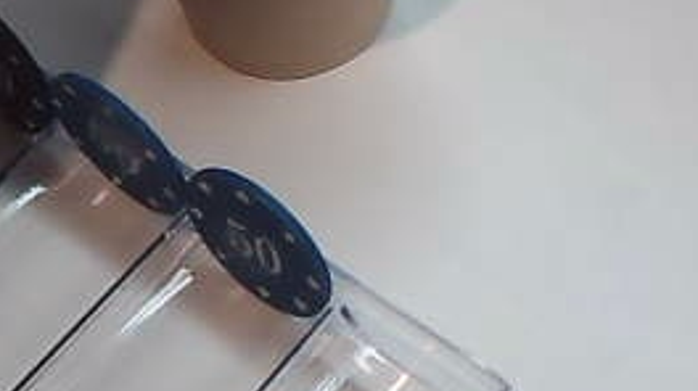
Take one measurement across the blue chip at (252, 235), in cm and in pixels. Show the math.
Actual span ≈ 3.7 cm
Opposite edges: (193, 176), (324, 307)
Span in the image = √((324 − 193)² + (307 − 176)²) = 185 px
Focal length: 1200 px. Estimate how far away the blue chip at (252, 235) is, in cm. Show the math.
Distance = focal length × actual span ÷ span in the image = 1200 × 3.7 ÷ 185 = 24.0 cm
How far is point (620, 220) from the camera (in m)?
0.269
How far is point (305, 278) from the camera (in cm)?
24.1
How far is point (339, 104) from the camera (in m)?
0.288
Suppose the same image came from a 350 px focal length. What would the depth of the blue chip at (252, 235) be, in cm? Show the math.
Distance = focal length × actual span ÷ span in the image = 350 × 3.7 ÷ 185 = 7.0 cm
